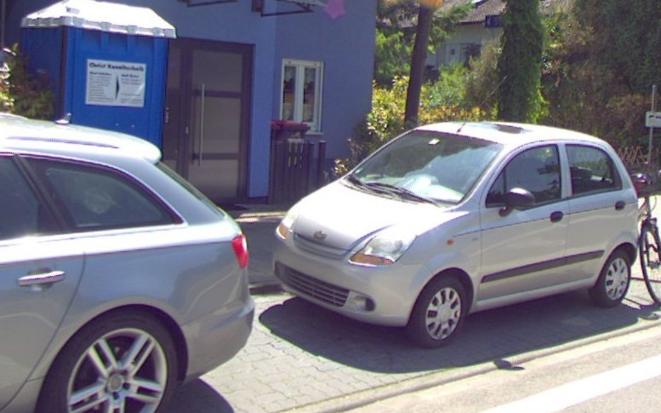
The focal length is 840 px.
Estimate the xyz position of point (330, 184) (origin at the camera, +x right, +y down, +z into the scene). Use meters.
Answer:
(0.00, -0.17, 6.75)

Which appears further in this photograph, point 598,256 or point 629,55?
point 629,55

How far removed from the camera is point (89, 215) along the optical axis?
404cm

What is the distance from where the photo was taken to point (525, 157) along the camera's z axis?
8.06 m

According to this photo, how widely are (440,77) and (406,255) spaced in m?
22.1

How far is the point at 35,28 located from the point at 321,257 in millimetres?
4091

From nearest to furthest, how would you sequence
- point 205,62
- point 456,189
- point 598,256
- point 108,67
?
1. point 456,189
2. point 598,256
3. point 108,67
4. point 205,62

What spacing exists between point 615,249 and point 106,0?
17.4ft

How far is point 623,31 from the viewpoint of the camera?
848 inches

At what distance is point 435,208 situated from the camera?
611 cm

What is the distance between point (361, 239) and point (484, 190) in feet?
3.32

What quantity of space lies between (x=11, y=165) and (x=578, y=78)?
20.3 meters

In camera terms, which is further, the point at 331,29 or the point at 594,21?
the point at 594,21

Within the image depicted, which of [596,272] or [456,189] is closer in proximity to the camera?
[456,189]

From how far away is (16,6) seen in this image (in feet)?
35.2

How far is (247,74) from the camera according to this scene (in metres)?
11.1

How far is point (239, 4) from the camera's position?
35.4ft

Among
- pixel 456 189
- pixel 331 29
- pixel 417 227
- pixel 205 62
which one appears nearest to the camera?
pixel 417 227

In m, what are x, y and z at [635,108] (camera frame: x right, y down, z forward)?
(7.47, -2.34, 20.91)

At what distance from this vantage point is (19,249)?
3.61m

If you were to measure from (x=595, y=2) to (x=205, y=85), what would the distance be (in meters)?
15.1

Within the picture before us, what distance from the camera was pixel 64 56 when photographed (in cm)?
747

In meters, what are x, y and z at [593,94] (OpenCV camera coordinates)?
(6.94, -2.85, 22.42)
